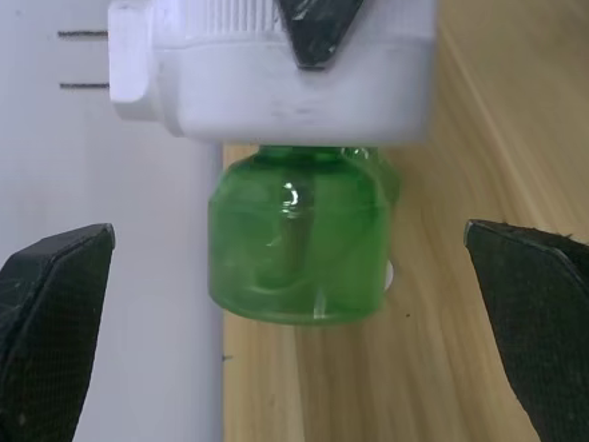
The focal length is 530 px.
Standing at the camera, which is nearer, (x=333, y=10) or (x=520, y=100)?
(x=333, y=10)

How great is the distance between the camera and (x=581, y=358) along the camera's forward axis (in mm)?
74

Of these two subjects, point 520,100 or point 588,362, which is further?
point 520,100

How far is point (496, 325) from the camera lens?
9.6 centimetres

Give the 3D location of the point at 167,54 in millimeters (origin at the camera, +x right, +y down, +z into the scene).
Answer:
(-26, -34, 106)

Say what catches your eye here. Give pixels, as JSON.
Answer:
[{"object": "bottle", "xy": [297, 250]}]

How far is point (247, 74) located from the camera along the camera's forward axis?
0.327 ft

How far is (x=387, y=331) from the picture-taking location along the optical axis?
0.28 m

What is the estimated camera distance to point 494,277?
9.7 centimetres

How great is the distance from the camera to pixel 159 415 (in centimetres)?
27.8

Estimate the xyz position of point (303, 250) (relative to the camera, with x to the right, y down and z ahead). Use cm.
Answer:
(0.2, 0.6, 12.0)

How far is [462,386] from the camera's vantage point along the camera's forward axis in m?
0.24

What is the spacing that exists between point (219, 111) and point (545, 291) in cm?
6.5

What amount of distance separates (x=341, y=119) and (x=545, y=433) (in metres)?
0.06

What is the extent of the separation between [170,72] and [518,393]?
0.283 ft

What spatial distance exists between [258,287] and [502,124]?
0.730 feet

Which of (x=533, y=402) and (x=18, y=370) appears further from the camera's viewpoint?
(x=533, y=402)

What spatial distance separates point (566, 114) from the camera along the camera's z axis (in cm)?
27.7
